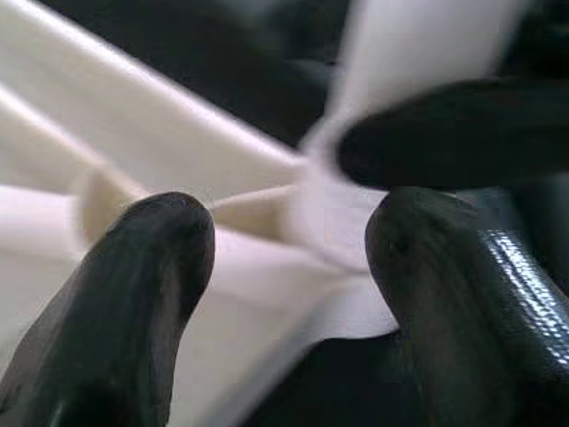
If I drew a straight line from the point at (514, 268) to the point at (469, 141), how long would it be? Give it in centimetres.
I get 6.5 centimetres.
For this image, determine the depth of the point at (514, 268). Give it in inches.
It's 2.7 inches away.
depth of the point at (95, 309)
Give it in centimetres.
Roughly 6.2 centimetres.
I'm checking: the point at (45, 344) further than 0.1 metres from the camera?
no
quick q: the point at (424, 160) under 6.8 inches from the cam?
yes
